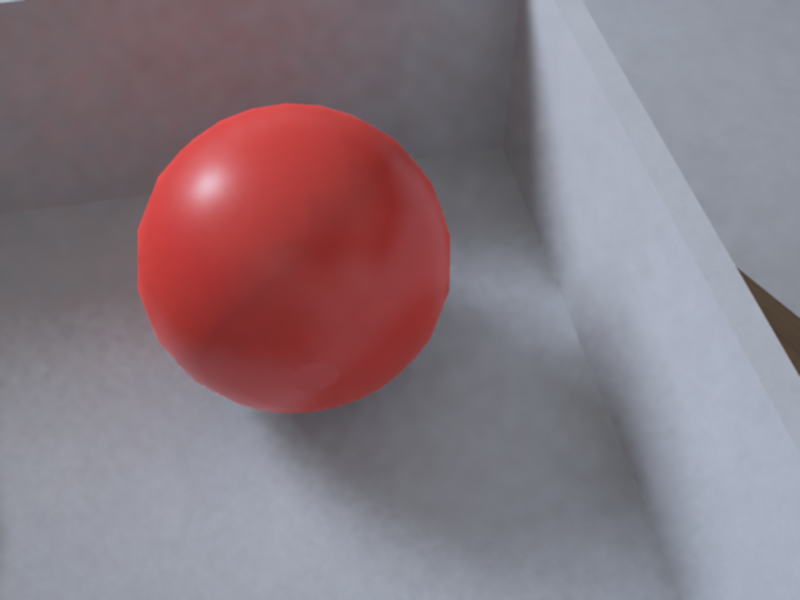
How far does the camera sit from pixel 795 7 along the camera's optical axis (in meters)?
1.74

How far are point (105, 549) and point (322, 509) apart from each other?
0.05 metres

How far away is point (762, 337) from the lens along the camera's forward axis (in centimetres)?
15.6

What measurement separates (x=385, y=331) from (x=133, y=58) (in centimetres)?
11.6

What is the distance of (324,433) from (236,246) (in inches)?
2.69

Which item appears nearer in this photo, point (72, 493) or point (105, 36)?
point (72, 493)

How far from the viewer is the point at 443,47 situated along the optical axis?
261mm

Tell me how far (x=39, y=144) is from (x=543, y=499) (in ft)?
0.58

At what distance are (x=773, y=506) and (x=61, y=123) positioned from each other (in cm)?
21.3

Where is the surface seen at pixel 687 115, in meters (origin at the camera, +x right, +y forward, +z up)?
(0.501, 1.526, 0.322)

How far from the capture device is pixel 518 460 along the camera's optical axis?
22.2 cm

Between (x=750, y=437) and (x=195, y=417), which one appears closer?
(x=750, y=437)

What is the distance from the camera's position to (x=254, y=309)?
0.18 metres

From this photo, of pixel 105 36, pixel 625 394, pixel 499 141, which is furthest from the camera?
pixel 499 141

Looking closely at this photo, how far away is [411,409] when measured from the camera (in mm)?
231

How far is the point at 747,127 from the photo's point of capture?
1.50 meters

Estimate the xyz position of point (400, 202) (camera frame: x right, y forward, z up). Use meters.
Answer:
(0.000, 0.189, 0.021)

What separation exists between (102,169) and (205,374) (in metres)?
0.11

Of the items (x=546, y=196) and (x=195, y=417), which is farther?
(x=546, y=196)

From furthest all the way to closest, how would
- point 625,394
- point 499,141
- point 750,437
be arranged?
point 499,141, point 625,394, point 750,437

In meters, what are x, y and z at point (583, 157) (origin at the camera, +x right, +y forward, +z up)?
(0.046, 0.220, 0.036)

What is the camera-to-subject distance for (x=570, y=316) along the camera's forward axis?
250mm

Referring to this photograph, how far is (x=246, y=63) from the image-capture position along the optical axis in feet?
0.83
